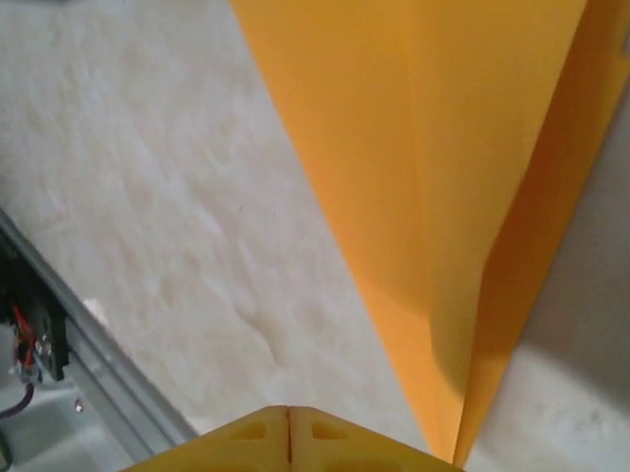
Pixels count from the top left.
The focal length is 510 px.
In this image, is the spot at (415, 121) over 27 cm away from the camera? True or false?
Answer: False.
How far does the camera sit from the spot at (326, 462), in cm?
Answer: About 7.0 cm.
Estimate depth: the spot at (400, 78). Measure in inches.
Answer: About 4.3 in.
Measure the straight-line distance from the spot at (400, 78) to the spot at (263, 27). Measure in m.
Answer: About 0.047 m.
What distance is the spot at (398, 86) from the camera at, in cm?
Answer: About 11.1 cm.
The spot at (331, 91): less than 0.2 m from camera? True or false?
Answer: True.
